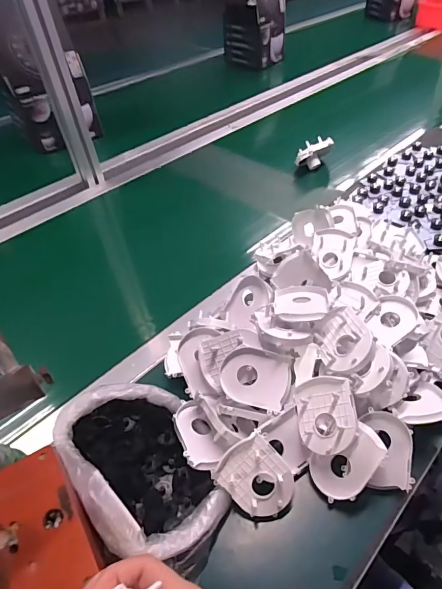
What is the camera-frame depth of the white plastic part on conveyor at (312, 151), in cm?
89.3
